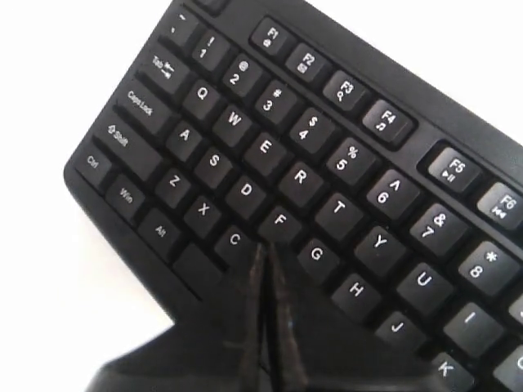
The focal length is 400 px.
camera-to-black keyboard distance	16.8 cm
